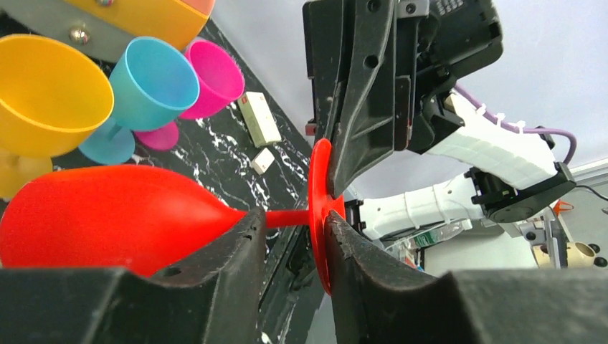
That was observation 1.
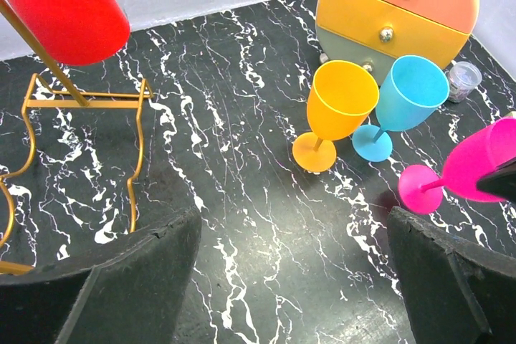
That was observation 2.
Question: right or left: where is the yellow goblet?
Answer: right

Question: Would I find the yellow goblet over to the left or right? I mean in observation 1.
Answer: left

